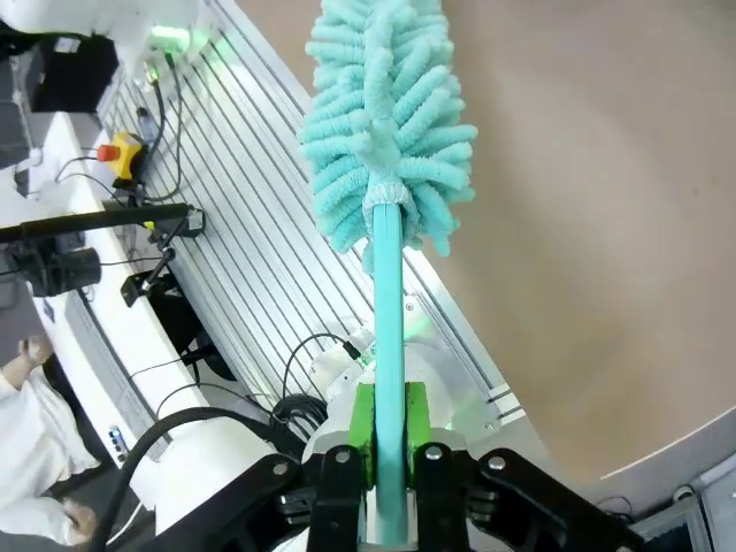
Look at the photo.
Prompt: Work out how far the spot at [191, 64] is from the camera's viewpoint.
Response: 66.1 centimetres

Prompt: How far is the spot at [408, 128] located from the spot at [191, 64]?
Response: 72.6 centimetres

Prompt: which one is more distant the spot at [408, 128] or the spot at [266, 300]
Response: the spot at [266, 300]

Prompt: Depth comparison between the spot at [380, 437] and the spot at [529, 177]: which is farther?
Response: the spot at [529, 177]

Prompt: The spot at [536, 404] — depth?
Response: 39.6 centimetres

Prompt: Taking depth into account, what's the distance between the spot at [529, 177] and the spot at [12, 236]?
Response: 55.5 centimetres

Prompt: The spot at [12, 236] — depth?
Response: 34.5 centimetres

Prompt: Could you work out the distance between the spot at [536, 404] and the spot at [266, 300]?
Response: 47.6 centimetres

